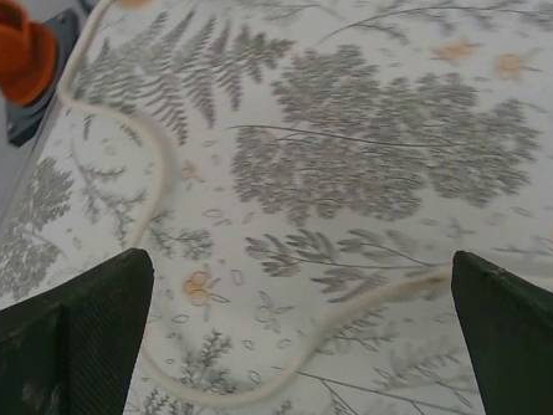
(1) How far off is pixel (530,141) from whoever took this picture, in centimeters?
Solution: 22.5 centimeters
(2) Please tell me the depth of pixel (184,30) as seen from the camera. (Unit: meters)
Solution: 0.321 meters
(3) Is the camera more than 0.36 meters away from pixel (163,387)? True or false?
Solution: false
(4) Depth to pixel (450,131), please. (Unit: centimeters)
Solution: 24.0 centimeters
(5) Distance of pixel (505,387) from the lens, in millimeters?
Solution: 106 millimeters
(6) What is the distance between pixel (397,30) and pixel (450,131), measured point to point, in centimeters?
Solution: 7.0 centimeters
